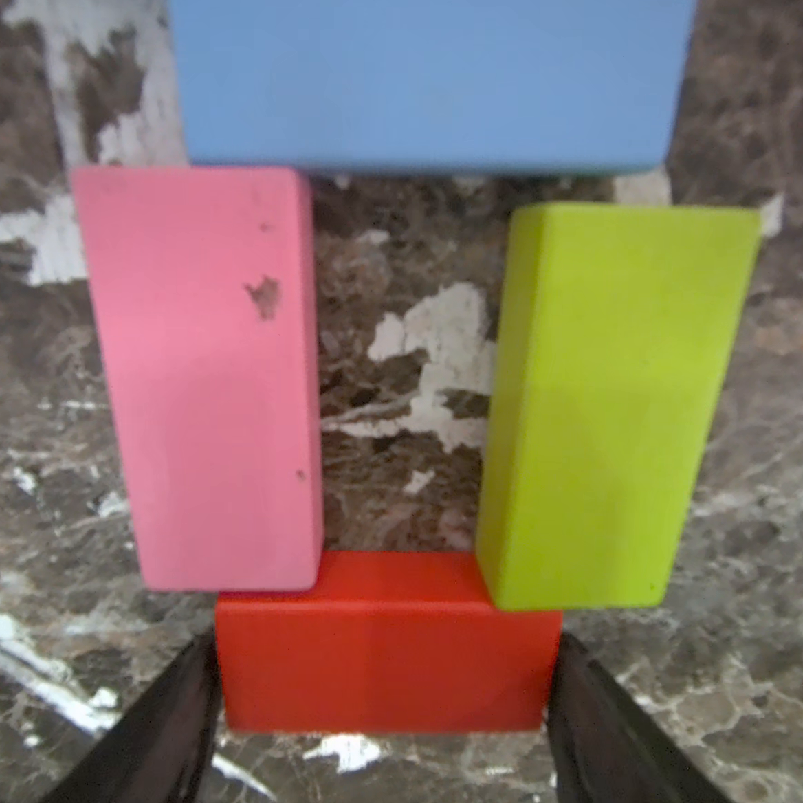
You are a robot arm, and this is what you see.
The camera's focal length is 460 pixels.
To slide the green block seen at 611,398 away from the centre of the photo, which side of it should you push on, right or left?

left

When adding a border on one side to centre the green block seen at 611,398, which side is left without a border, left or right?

left

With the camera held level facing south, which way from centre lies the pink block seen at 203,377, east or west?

east

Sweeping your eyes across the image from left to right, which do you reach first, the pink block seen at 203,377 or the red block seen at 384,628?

the pink block

